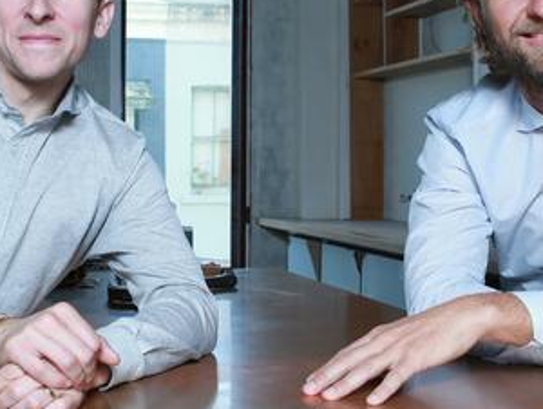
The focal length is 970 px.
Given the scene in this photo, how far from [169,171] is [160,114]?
34 centimetres

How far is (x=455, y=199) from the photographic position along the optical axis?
1.68 m

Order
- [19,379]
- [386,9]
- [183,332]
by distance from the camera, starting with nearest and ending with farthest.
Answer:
1. [19,379]
2. [183,332]
3. [386,9]

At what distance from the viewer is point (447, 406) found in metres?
1.08

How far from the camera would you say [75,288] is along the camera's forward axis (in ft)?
8.11

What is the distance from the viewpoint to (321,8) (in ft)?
18.9

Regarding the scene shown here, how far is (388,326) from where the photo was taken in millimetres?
1197

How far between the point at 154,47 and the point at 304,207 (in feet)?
4.26

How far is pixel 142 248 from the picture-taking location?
56.9 inches

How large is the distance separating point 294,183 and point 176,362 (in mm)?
4536

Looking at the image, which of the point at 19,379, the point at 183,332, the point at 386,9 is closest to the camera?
the point at 19,379

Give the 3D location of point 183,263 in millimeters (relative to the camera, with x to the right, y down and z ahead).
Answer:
(-131, 88, 1435)

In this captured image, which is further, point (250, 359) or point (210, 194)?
point (210, 194)

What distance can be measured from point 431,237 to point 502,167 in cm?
18

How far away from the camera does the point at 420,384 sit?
3.89 ft

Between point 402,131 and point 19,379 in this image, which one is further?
point 402,131

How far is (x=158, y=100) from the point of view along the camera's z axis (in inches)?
225

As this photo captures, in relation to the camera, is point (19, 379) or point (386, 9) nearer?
point (19, 379)

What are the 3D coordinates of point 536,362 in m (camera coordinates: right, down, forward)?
(0.35, 0.21, 1.32)

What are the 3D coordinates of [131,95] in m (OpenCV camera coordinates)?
(-0.83, -0.65, 5.66)

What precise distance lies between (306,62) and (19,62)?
14.7ft

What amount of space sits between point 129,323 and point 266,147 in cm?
457

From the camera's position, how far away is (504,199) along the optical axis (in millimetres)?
1681
